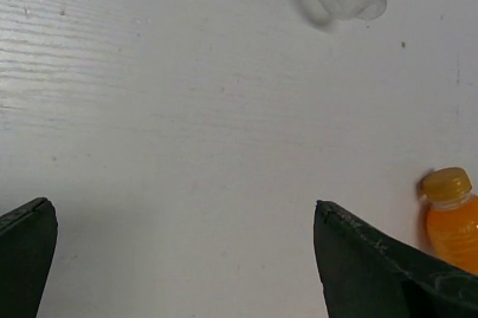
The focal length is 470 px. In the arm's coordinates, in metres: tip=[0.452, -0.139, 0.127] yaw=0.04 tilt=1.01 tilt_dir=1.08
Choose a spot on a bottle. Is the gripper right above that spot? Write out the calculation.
Bottle: pixel (464, 227)
Where the gripper would land: (54, 179)
Gap right in the picture ≈ 0.373 m
Gap up in the picture ≈ -0.065 m
Picture right, in the arm's axes = (cos(yaw), sin(yaw)) = (cos(0.04), sin(0.04)) = (0.999, 0.040)
Picture up, in the arm's axes = (-sin(yaw), cos(yaw)) = (-0.040, 0.999)
Move = gap right · picture right + gap up · picture up = 0.373 · (0.999, 0.040) + (-0.065) · (-0.040, 0.999) = (0.375, -0.050) m
New position = tip + move = (0.452, -0.139) + (0.375, -0.050) = (0.827, -0.189) m
Distance to move = √(0.375² + (-0.050)²) = 0.378 m
Lined up (within 0.02 m)? 0.378 ≥ 0.02, so no
